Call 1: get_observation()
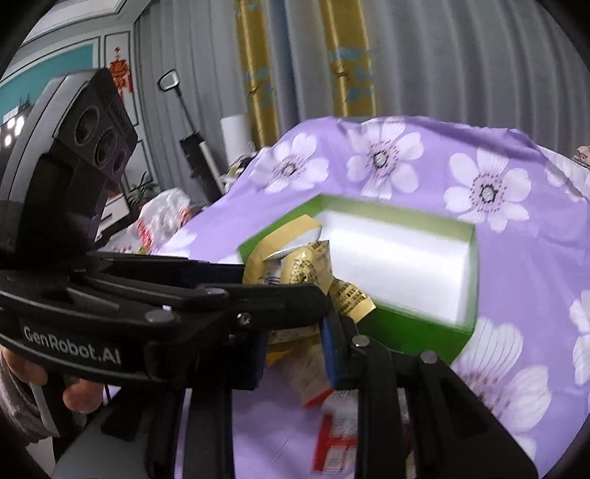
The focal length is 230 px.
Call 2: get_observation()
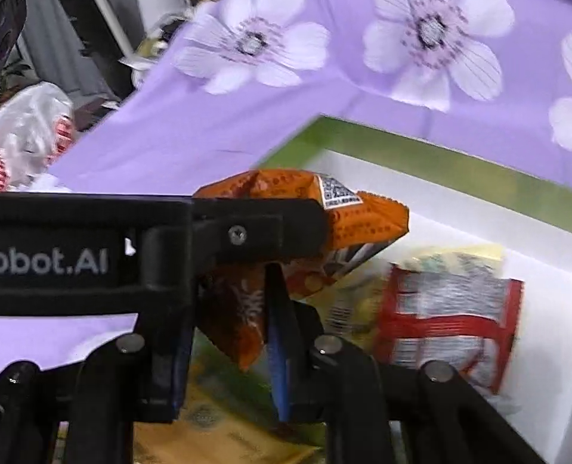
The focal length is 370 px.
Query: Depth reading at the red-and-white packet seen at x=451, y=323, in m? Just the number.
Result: 0.163
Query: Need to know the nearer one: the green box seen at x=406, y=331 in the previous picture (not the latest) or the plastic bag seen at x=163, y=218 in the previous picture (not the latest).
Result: green box
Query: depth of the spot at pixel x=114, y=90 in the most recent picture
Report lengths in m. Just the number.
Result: 1.200
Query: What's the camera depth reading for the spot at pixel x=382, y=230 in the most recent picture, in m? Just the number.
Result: 0.122
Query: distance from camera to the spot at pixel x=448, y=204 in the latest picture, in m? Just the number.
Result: 0.262
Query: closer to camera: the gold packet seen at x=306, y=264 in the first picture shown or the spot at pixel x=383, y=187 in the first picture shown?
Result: gold packet seen at x=306, y=264 in the first picture shown
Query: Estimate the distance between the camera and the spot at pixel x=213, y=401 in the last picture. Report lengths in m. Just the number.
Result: 0.171
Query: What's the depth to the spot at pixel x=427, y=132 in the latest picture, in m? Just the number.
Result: 0.374
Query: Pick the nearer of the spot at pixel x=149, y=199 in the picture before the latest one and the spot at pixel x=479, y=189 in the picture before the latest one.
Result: spot at pixel x=479, y=189 in the picture before the latest one
